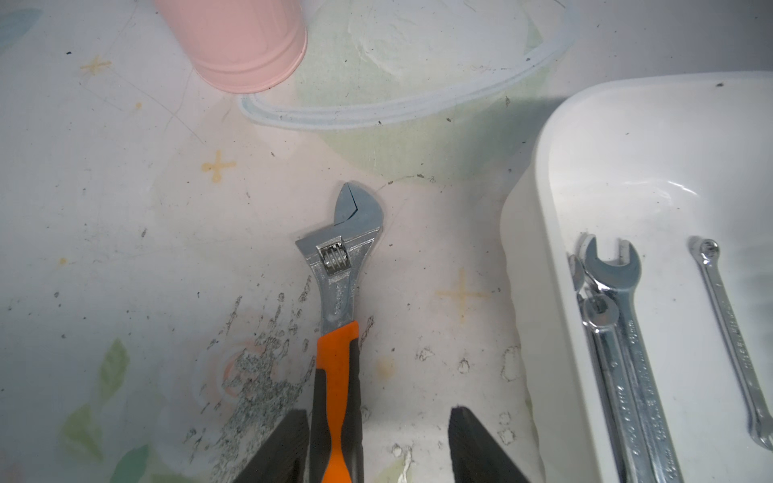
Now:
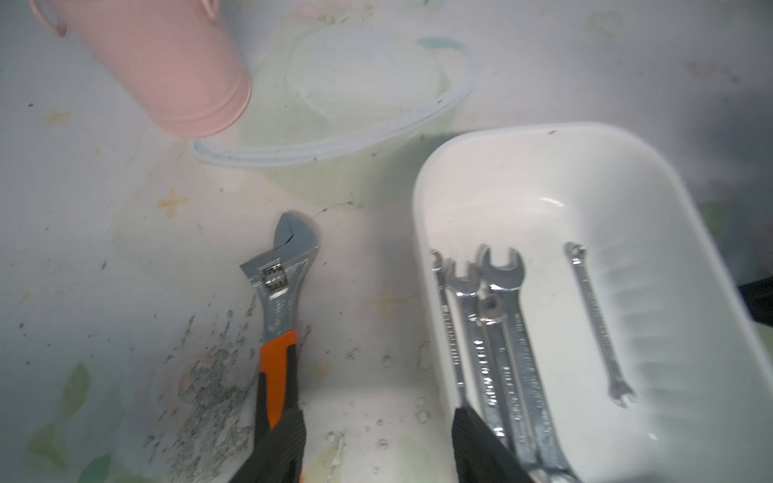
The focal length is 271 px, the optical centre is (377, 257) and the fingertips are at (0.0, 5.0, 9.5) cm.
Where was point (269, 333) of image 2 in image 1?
[328, 323]
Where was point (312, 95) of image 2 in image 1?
[377, 49]
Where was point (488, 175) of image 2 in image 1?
[608, 145]
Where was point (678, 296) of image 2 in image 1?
out of view
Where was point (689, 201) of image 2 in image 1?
out of view
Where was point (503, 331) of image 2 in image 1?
[610, 342]
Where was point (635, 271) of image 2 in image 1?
out of view
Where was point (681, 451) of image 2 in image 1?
out of view
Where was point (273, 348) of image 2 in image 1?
[333, 341]
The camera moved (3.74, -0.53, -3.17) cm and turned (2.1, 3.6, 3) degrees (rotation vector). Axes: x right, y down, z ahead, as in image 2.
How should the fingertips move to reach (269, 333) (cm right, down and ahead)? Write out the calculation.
Same point in image 1: (328, 323)
Lens distortion: small
With the camera's turn undone = (328, 323) rotated by (-2.1, -3.6, -3) degrees = (314, 338)
Shift in x = 314 − 269 = 45 px
Pixels from centre = 314 − 377 = -63 px
Depth = (focal length × move right − pixels from centre × move ahead) / shift = (271 × 3.74 − (-63) × (-3.17)) / 45 = (1013.54 − 199.71) / 45 = 813.83 / 45 = 18.1 cm
Right of the camera ≈ -7.1 cm
Down from the camera ≈ 4.7 cm
Offset = (right, down, depth) − fingertips = (-7.1, 4.7, 18.1) − (0.0, 5.0, 9.5) = (-7.1, -0.3, 8.6) cm
Is that point where the fingertips would close? no
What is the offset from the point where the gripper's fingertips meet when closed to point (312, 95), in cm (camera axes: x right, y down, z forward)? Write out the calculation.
Same point in image 1: (377, 49)
Lens distortion: small
With the camera's turn undone = (377, 49) rotated by (-2.1, -3.6, -3) degrees = (350, 64)
Shift in x = 350 − 312 = 38 px
Pixels from centre = 350 − 377 = -27 px
Depth = (focal length × move right − pixels from centre × move ahead) / shift = (271 × 3.74 − (-27) × (-3.17)) / 38 = (1013.54 − 85.59) / 38 = 927.95 / 38 = 24.4 cm
Right of the camera ≈ -5.9 cm
Down from the camera ≈ -13.7 cm
Offset = (right, down, depth) − fingertips = (-5.9, -13.7, 24.4) − (0.0, 5.0, 9.5) = (-5.9, -18.7, 14.9) cm
Is that point where the fingertips would close? no
